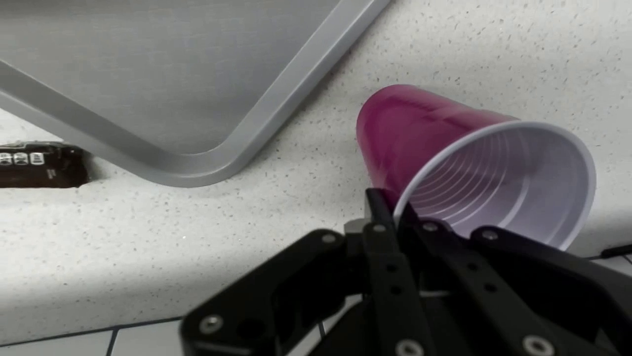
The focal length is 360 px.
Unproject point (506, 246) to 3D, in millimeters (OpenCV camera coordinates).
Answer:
(59, 23, 113)

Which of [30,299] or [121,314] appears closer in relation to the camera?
[30,299]

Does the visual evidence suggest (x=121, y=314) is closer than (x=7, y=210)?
No

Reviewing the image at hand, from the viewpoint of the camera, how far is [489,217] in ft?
0.65

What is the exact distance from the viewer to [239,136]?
0.27 metres

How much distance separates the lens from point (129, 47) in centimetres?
22.5

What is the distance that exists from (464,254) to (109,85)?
0.775ft

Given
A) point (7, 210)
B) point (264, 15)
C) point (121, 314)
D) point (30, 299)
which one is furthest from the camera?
point (121, 314)

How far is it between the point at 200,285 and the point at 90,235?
0.11 meters

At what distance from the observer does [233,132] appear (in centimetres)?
27.0

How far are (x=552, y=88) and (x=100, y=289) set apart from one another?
44.1 cm

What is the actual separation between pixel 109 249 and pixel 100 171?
0.08 metres

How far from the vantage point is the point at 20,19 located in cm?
20.6

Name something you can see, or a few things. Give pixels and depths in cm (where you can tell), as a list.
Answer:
- ribbed magenta cup [429, 128]
- matte gray tray [167, 89]: 24.4 cm
- glossy packet [42, 173]: 23.9 cm

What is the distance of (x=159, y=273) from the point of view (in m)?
0.34

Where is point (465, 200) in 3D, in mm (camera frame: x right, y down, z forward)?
(85, 16, 209)

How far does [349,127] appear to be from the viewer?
291mm

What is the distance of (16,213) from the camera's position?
10.88 inches
